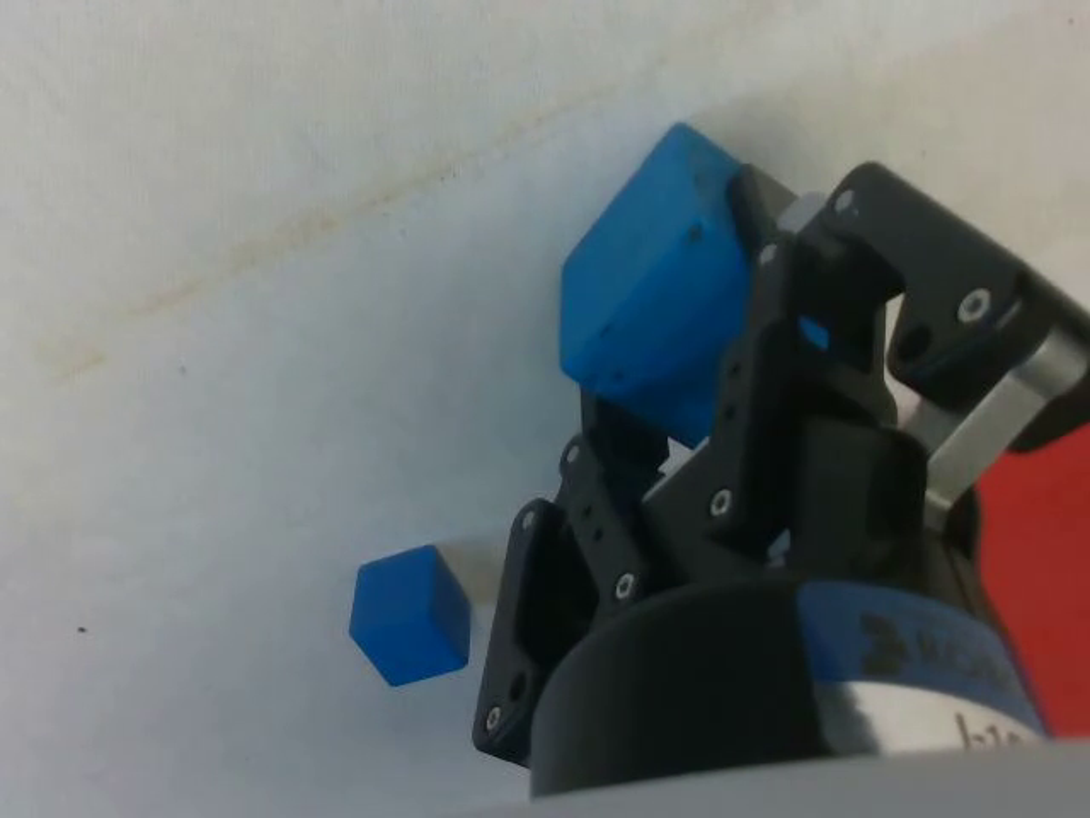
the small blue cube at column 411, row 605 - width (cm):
4
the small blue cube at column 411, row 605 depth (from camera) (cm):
32
